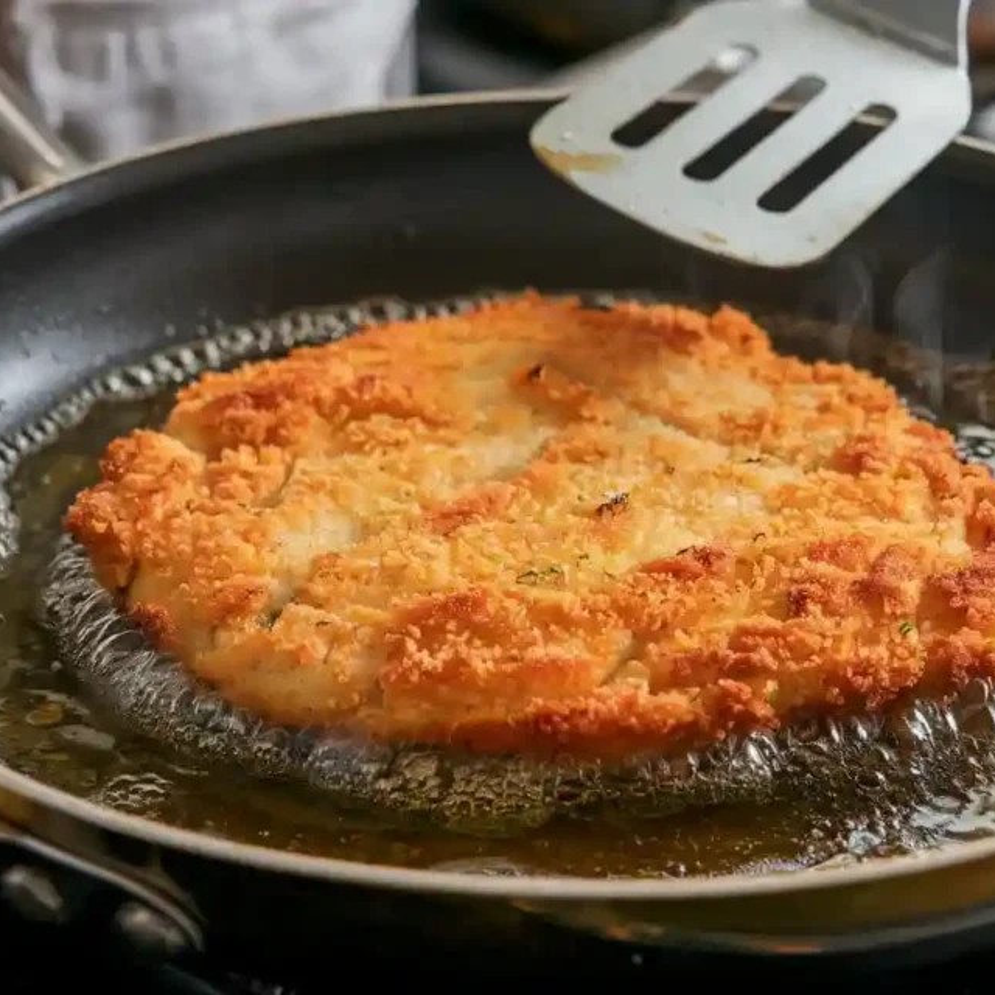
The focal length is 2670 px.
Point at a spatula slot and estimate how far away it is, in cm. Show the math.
Pixel: (691, 83)
Endpoints: (616, 143), (754, 48)
Apparent size = √((754 - 616)² + (143 - 48)²) = 168 px
Real size ≈ 3.2 cm
Distance from the camera = focal length × real size / apparent size = 2670 × 3.2 / 168 = 50.9 cm
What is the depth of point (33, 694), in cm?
41.2
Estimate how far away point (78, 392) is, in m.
0.481
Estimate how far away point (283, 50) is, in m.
0.551
